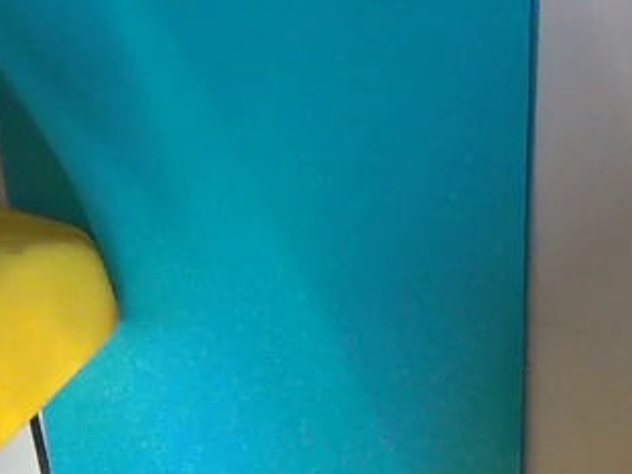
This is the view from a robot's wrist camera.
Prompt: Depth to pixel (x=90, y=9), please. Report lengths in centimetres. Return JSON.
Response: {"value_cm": 12.1}

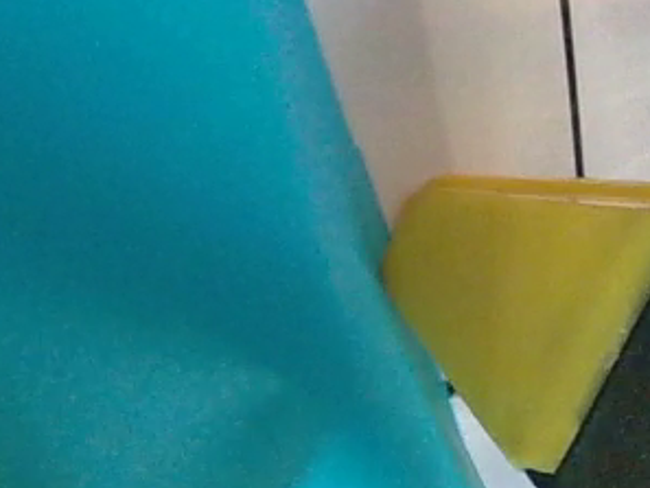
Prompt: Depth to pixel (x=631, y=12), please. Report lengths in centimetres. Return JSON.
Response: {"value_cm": 20.2}

